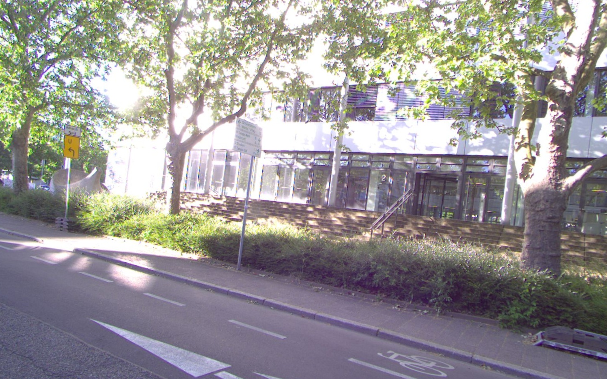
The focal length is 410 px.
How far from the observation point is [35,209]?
15.8m

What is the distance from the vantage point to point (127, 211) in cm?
1382

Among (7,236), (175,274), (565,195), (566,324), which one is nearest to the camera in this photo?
(566,324)

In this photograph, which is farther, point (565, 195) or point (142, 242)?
point (142, 242)

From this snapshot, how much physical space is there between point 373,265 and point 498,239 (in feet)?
26.0

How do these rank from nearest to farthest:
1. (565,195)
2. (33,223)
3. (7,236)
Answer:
1. (565,195)
2. (7,236)
3. (33,223)

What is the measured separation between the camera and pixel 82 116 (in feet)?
67.1

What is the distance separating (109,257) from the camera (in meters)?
10.1

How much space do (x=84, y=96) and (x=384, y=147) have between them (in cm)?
1545

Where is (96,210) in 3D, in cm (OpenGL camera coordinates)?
(-688, -69, -1367)

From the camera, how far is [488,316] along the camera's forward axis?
7306mm

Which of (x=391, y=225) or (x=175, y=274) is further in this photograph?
(x=391, y=225)

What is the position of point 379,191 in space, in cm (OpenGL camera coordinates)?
(435, -10, -2358)

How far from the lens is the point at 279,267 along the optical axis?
9785mm

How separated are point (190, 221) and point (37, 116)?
12.4m

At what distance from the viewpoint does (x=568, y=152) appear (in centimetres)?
762

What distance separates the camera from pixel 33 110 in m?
18.7

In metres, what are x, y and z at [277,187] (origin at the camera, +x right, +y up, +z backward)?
(-1.64, 0.10, -26.22)

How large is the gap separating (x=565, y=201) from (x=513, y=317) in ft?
7.39

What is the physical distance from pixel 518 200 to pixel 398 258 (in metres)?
13.2

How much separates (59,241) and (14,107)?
8.65 m

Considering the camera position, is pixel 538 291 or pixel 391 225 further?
pixel 391 225

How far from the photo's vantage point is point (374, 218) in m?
17.5
